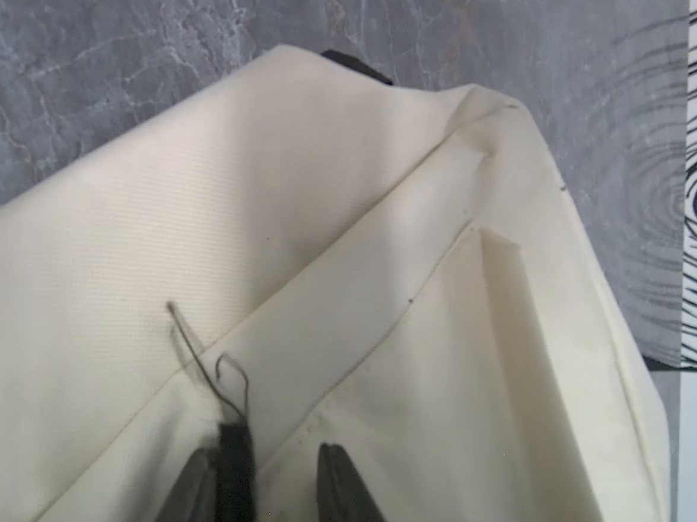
I need to know which of the surface at [645, 153] and the surface at [591, 54] is farther from the camera. the surface at [645, 153]
how far away is the surface at [349, 445] from the camera in this shot 12.1 centimeters
How far does the camera sit from the surface at [436, 37]? 20.7 centimeters
I want to know how far the surface at [105, 304] is from the camera. 9.4 centimeters
Tell me the distance from the camera to the surface at [566, 34]. 27.9 centimeters
what is distance of the surface at [517, 52] to the camera 24.9 centimeters
